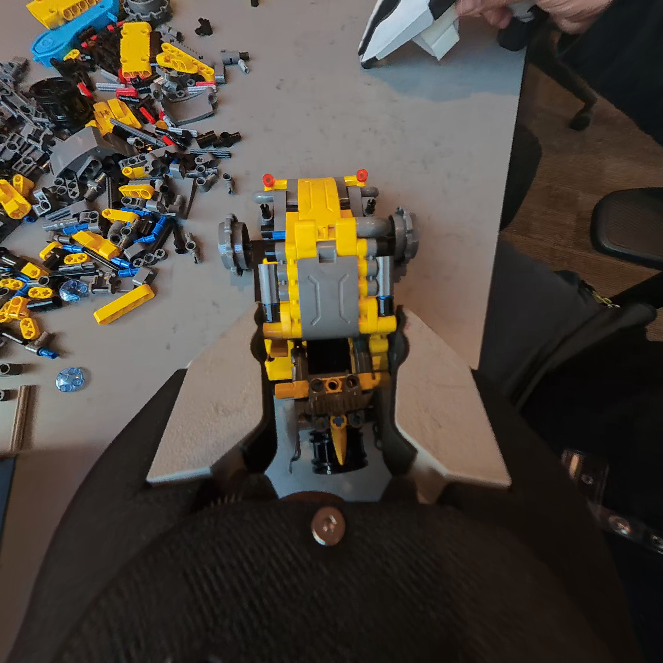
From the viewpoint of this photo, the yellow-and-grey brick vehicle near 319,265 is 4 inches away.
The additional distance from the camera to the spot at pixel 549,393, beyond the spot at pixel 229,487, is 8 inches.
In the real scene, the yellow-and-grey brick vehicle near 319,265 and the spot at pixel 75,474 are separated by 8 inches, point to point.
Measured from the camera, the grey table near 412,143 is 9 inches away.
